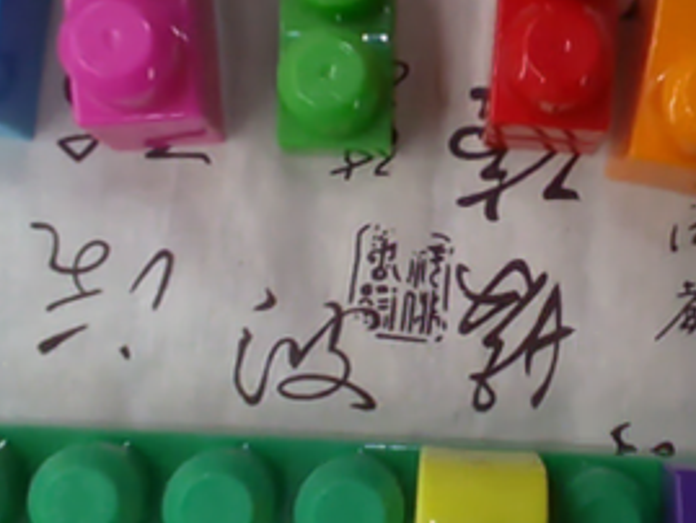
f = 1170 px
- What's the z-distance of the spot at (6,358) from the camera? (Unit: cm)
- 33.4 cm
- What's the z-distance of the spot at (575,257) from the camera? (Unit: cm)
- 32.7 cm
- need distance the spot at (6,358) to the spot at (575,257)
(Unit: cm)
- 15.9 cm
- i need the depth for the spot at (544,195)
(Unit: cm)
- 32.9 cm
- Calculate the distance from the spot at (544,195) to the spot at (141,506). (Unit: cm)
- 13.6 cm
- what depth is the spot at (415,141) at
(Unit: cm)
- 33.3 cm
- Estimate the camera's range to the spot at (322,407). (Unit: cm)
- 32.6 cm
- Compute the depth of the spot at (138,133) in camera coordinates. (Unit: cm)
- 31.5 cm
